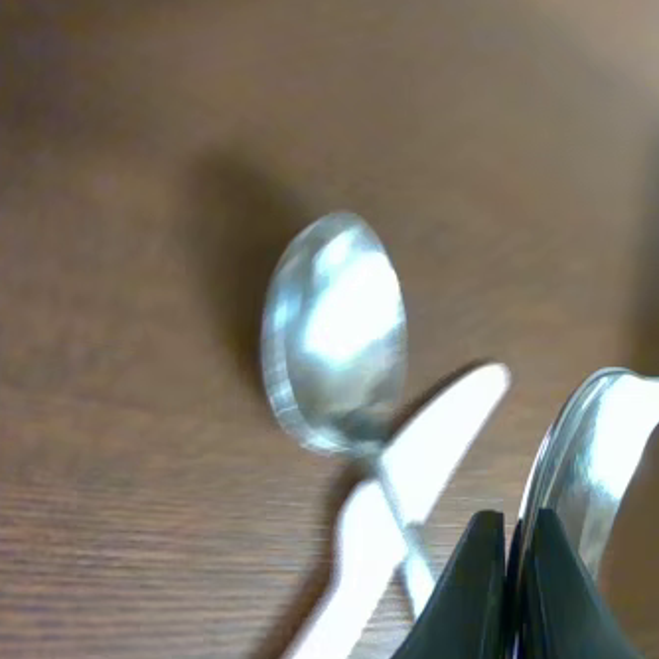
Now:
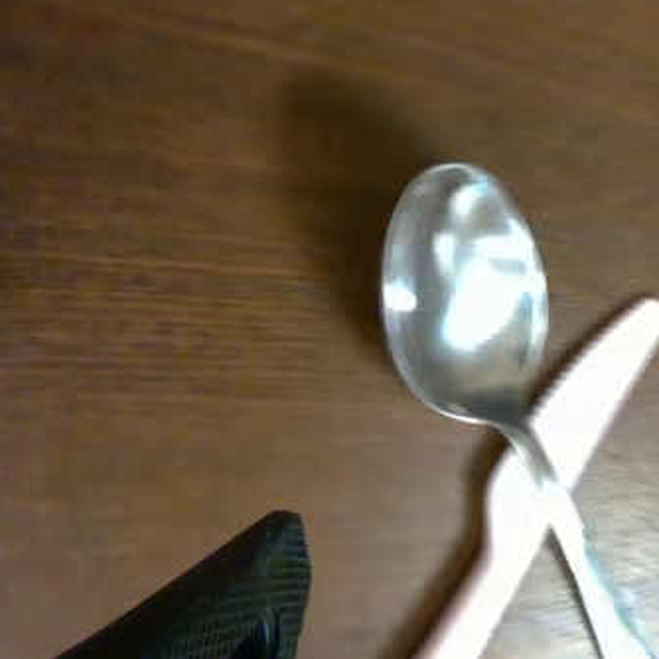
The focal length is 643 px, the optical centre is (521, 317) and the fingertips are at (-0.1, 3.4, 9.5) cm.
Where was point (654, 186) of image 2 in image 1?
[492, 276]
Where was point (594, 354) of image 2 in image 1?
[443, 403]
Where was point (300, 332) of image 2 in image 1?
[185, 356]
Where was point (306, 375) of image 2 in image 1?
[186, 395]
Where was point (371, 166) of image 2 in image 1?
[264, 232]
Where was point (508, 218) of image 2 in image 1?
[381, 256]
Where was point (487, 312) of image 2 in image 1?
[358, 329]
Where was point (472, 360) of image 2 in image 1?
[340, 379]
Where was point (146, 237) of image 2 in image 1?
[62, 257]
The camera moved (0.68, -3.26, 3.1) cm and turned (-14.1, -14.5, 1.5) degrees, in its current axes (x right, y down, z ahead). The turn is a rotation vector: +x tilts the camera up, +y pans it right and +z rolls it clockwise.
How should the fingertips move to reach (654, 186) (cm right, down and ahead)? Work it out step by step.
Same point in image 1: (492, 276)
Lens distortion: small
Corrected for the turn = (492, 276) rotated by (14.1, 14.5, -1.5) degrees = (657, 106)
Shift in y = 106 − 186 = -80 px
Pixels from centre = 106 − 317 = -211 px
Depth = (focal length × move down − pixels from centre × move ahead) / shift = (643 × (-3.26) − (-211) × 3.1) / (-80) = (-2096.18 − (-654.1)) / (-80) = -1442.08 / (-80) = 18.0 cm
Right of the camera = (x − centre x) × depth / focal length = (654 − 521) × 18.0 / 643 = 3.7 cm
Down from the camera = (y − centre y) × depth / focal length = (186 − 317) × 18.0 / 643 = -3.7 cm
From the fingertips = (right, down, depth) − fingertips = (3.7, -3.7, 18.0) − (-0.1, 3.4, 9.5) = (3.8, -7.1, 8.5) cm
Between the fingers? no
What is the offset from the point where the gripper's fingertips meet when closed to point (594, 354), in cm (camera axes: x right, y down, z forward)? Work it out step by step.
Same point in image 1: (443, 403)
Lens distortion: small
Corrected for the turn = (443, 403) rotated by (14.1, 14.5, -1.5) degrees = (608, 243)
Shift in y = 243 − 354 = -111 px
Pixels from centre = 243 − 317 = -74 px
Depth = (focal length × move down − pixels from centre × move ahead) / shift = (643 × (-3.26) − (-74) × 3.1) / (-111) = (-2096.18 − (-229.4)) / (-111) = -1866.78 / (-111) = 16.8 cm
Right of the camera = (x − centre x) × depth / focal length = (594 − 521) × 16.8 / 643 = 1.9 cm
Down from the camera = (y − centre y) × depth / focal length = (354 − 317) × 16.8 / 643 = 1.0 cm
From the fingertips = (right, down, depth) − fingertips = (1.9, 1.0, 16.8) − (-0.1, 3.4, 9.5) = (2.0, -2.4, 7.3) cm
Between the fingers? no
